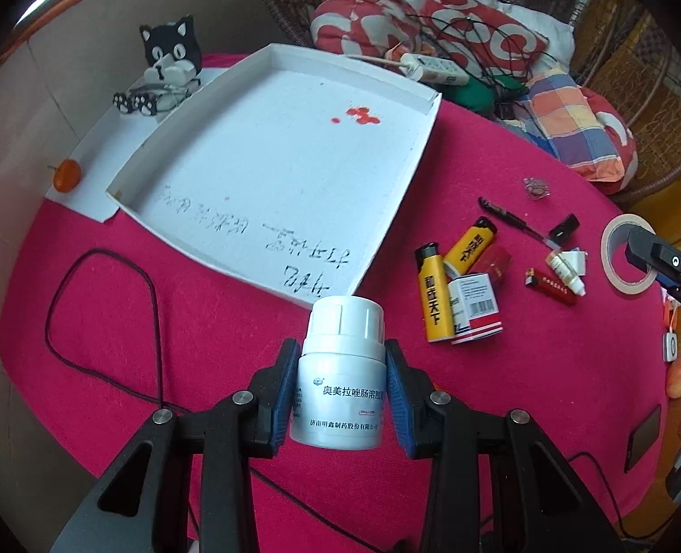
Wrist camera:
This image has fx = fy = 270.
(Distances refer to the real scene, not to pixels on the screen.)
The spot at pixel <153, 336> lies at a distance from the spot at pixel <499, 366> of about 304 mm.
Measured from the camera, the spot at pixel <359, 62> is 281 mm away.
From the spot at pixel <359, 62> to the spot at pixel <276, 87> it is 117 mm.
Looking at the spot at pixel <276, 87> and the spot at pixel <499, 366>, what sits nearer the lens is the spot at pixel <499, 366>.
